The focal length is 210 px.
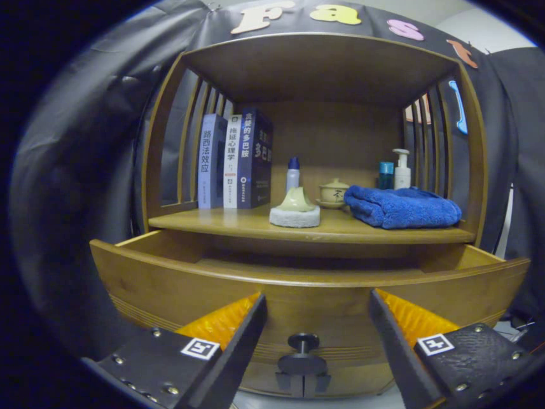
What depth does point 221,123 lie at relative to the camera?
458 mm

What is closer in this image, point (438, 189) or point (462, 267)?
point (462, 267)

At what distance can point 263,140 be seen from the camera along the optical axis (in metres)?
0.512

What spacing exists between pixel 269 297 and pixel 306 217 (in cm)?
15.3

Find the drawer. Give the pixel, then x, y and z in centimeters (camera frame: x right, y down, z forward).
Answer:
(308, 285), at (2.4, 6.7, 13.9)

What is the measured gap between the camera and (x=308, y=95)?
522 mm

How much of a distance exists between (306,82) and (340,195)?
1.146 feet

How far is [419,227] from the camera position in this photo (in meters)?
0.252

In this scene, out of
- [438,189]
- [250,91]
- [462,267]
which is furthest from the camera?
[250,91]

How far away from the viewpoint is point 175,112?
614mm

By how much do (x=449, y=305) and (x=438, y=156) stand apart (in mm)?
362

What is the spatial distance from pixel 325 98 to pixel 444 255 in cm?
56.0

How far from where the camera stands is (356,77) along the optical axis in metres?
0.381

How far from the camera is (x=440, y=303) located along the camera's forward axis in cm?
11.7

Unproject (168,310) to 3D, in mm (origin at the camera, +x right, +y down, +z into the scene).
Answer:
(-117, 119, 169)

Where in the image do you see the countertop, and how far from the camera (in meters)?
(238,221), 0.315 meters

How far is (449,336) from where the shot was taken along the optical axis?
0.154ft

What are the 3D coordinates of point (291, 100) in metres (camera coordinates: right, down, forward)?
(0.040, -0.369, 0.572)

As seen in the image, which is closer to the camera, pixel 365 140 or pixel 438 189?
pixel 438 189
